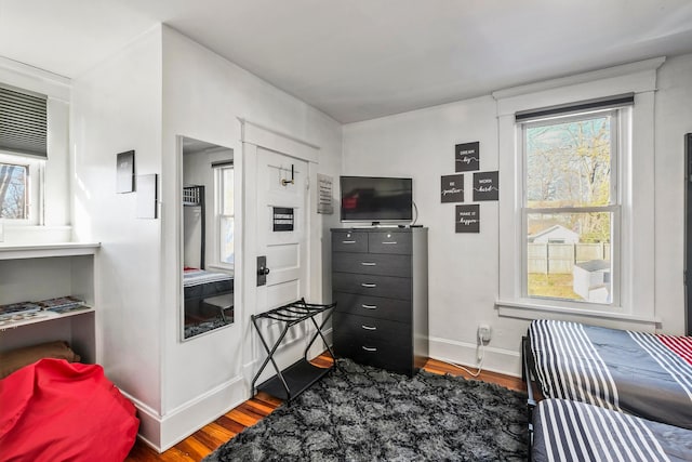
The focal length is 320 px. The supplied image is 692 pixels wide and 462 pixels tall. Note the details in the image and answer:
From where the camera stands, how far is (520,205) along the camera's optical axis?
287 centimetres

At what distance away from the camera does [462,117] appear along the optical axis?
120 inches

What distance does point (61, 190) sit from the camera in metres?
2.57

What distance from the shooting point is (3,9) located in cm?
172

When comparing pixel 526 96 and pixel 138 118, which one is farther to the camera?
pixel 526 96

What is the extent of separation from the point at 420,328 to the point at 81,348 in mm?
2752

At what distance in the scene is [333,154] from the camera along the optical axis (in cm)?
353

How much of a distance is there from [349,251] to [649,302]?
2.34 m

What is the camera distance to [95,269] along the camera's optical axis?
2.31m

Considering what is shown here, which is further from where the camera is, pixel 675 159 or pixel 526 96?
pixel 526 96

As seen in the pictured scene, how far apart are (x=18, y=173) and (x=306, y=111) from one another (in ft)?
7.60

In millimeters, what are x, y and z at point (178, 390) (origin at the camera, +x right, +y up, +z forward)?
(-1043, -992, 1994)

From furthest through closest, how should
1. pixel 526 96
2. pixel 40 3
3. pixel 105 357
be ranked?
pixel 526 96, pixel 105 357, pixel 40 3

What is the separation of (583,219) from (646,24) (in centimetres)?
137

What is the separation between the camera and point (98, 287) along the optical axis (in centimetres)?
231

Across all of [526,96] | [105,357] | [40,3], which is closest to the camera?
[40,3]

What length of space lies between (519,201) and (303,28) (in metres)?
2.26

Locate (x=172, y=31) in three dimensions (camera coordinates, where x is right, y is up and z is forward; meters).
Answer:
(-1.06, 1.21, 1.95)

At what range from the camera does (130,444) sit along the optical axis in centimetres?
184

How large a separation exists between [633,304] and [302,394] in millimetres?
2607

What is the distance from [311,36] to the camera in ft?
6.66

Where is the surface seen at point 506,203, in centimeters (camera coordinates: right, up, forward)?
(143, 24, 285)
